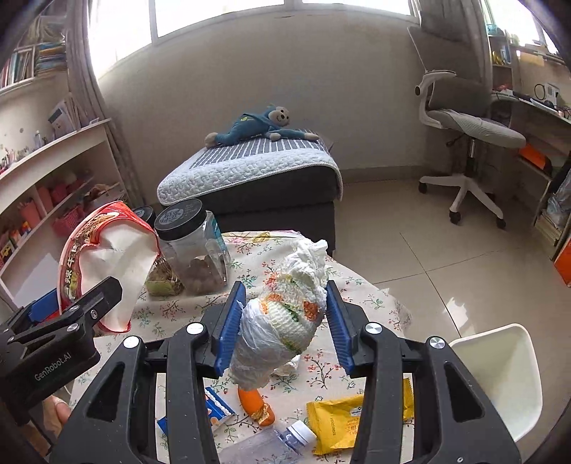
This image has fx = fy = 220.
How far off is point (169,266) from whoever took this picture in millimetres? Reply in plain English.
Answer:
372 mm.
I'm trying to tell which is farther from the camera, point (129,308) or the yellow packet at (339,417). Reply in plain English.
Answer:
I'd go with the yellow packet at (339,417).
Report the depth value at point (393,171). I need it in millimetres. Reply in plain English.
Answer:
Its depth is about 1198 mm.
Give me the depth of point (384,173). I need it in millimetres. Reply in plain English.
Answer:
I'd estimate 1206 mm.
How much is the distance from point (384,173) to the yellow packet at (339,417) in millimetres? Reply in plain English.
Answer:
I'd say 1287 mm.
